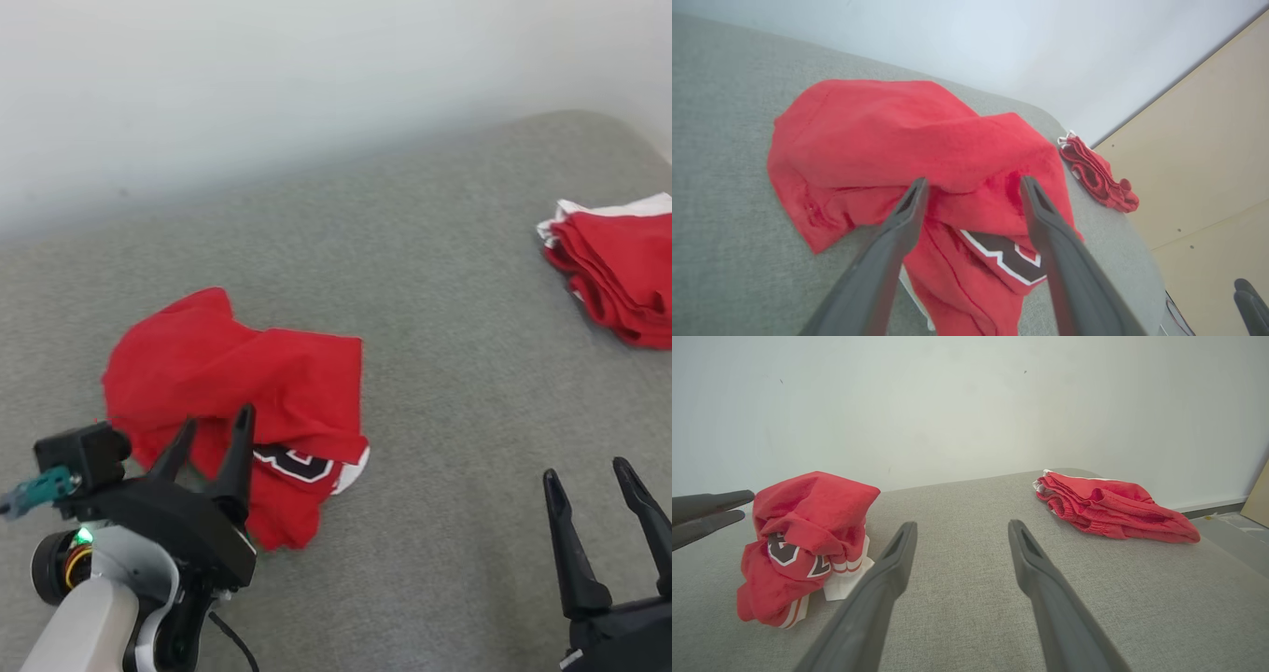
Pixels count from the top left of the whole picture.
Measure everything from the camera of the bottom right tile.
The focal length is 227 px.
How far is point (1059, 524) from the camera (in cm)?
31.0
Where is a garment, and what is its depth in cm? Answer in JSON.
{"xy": [807, 532], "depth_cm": 18.5}
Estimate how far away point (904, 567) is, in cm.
8.8
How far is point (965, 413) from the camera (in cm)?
58.3
